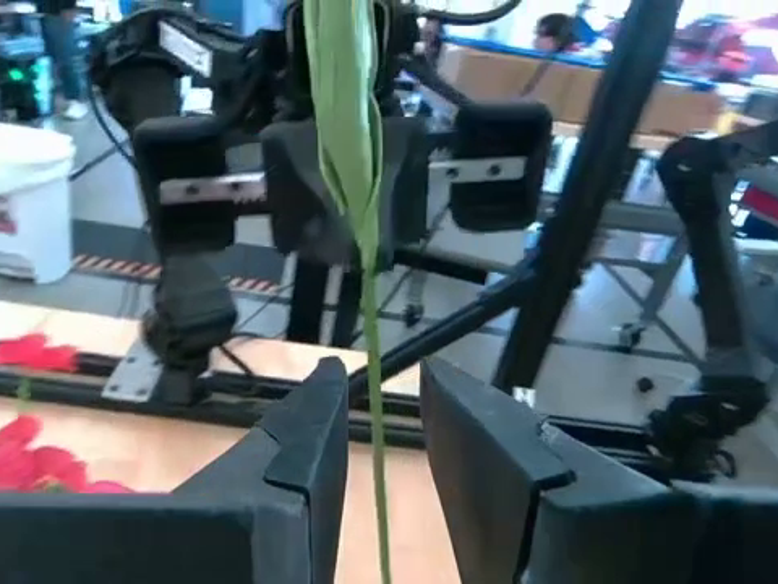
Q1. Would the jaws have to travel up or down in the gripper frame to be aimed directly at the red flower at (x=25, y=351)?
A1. Down

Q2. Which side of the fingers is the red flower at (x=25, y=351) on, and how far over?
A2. 0.141 meters left

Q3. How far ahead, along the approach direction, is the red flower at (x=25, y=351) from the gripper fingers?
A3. Around 0.102 meters

